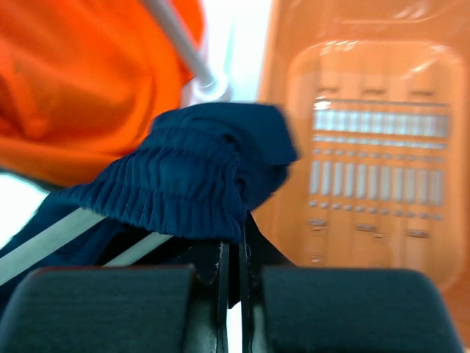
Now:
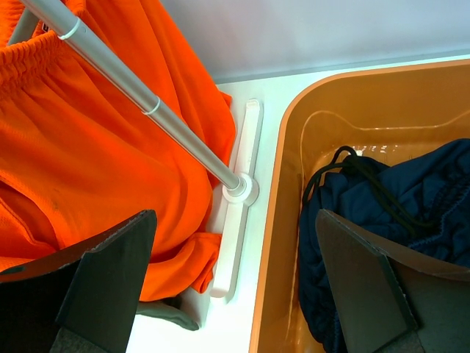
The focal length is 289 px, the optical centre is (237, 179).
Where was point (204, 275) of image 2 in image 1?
hidden
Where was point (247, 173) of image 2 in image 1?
[219, 70]
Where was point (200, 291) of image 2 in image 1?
hidden
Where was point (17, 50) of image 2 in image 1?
out of view
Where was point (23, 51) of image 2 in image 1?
out of view
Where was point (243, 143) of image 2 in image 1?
[214, 36]
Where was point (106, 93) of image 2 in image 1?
out of view
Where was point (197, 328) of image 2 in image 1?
hidden
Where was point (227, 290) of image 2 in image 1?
hidden
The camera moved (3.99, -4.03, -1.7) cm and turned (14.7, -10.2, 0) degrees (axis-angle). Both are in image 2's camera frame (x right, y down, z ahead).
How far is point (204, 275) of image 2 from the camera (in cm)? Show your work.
Match in image 1: hidden, so can't triangulate
Depth by eye ≈ 44.6 cm
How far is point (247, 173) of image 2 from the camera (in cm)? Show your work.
Match in image 1: (219, 70)
Lens distortion: small
Without the rotation = (219, 70) rotated by (-14.7, 10.2, 0) degrees = (270, 149)
Shift in y = 149 − 173 = -24 px
Pixels from centre = 149 − 179 = -30 px
Depth = (focal length × move down − pixels from centre × move ahead) / shift = (289 × (-4.03) − (-30) × (-1.7)) / (-24) = (-1164.67 − 51) / (-24) = -1215.67 / (-24) = 50.7 cm
